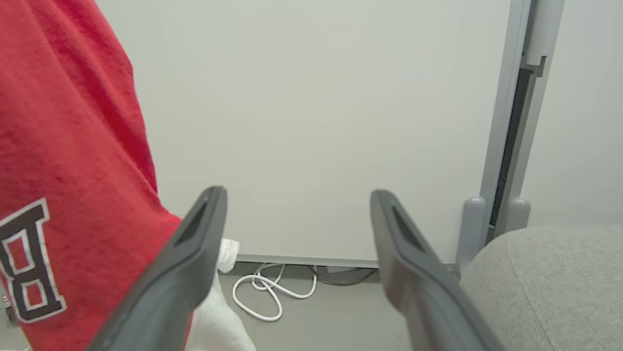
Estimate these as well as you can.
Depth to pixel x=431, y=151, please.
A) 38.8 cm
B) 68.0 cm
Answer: B
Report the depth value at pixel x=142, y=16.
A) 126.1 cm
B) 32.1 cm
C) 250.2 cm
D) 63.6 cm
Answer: D
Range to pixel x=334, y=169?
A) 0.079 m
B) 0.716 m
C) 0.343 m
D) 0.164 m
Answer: B
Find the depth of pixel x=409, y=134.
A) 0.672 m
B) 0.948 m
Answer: A
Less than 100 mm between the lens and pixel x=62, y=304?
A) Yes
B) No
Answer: B
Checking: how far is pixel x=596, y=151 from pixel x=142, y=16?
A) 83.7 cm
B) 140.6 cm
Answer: A
